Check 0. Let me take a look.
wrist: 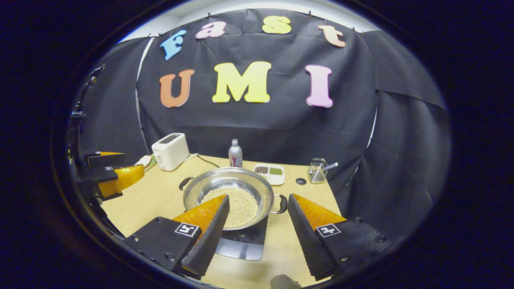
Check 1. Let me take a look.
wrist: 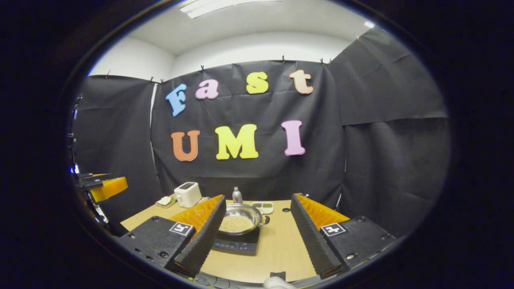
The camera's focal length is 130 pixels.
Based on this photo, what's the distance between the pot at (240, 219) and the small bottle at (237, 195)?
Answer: 21.5 cm
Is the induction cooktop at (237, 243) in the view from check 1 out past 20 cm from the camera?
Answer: Yes
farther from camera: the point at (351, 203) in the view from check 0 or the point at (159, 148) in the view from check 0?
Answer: The point at (351, 203) in the view from check 0
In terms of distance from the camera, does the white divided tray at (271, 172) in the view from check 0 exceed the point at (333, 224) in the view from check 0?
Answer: Yes
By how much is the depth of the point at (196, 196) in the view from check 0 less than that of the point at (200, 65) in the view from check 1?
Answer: 90.8 cm
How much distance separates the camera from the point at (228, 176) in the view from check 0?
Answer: 44.4 cm
